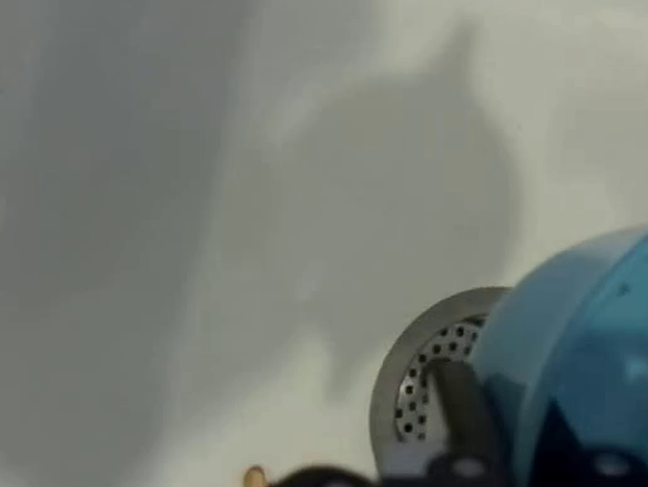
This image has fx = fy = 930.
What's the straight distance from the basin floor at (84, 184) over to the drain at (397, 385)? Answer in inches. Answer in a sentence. Between the basin floor at (84, 184) and the drain at (397, 385), the distance is 6.1 inches.
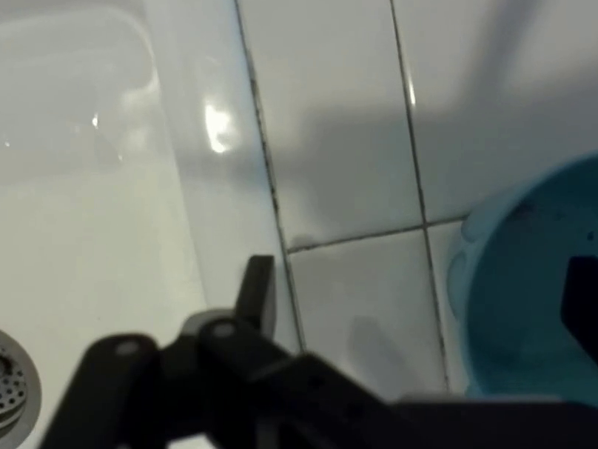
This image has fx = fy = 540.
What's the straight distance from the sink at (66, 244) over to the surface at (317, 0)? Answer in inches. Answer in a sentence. Between the sink at (66, 244) and the surface at (317, 0), the distance is 11.2 inches.
